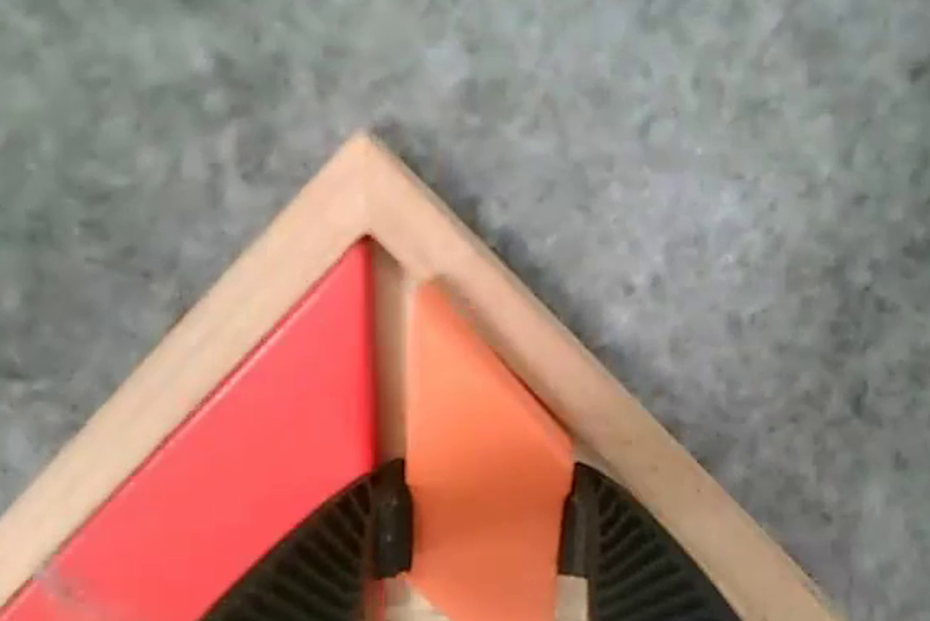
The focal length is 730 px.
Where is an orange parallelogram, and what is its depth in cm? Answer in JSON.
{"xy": [469, 421], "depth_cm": 11.3}
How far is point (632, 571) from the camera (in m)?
0.101
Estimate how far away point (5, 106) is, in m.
0.109
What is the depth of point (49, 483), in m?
0.120
